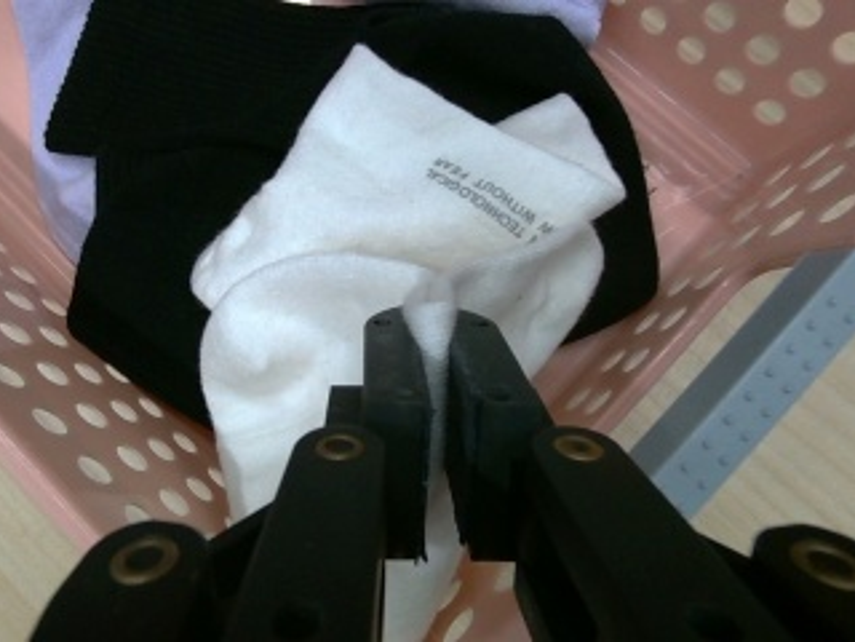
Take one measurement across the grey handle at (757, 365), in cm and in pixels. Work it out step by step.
Real span ≈ 1.6 cm
Opposite edges: (730, 341), (794, 397)
Apparent span = √((794 - 730)² + (397 - 341)²) = 85 px
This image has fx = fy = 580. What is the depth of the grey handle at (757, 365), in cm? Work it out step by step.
Distance from the camera = focal length × real span / apparent span = 580 × 1.6 / 85 = 10.9 cm
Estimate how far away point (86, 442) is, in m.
0.132
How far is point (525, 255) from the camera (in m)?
0.140
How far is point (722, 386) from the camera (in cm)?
11.0
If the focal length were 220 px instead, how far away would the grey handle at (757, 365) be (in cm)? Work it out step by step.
Distance from the camera = focal length × real span / apparent span = 220 × 1.6 / 85 = 4.1 cm
